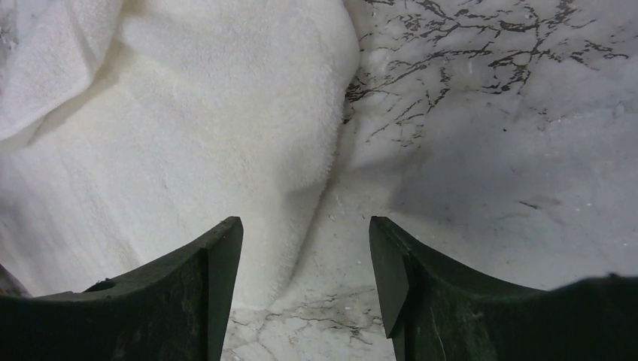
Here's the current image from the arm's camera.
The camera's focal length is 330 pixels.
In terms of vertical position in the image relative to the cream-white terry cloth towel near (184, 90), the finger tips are further down.
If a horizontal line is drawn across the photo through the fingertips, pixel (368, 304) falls below it.
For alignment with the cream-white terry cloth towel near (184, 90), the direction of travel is left.
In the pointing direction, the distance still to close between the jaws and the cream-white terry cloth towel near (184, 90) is 0.09 meters.
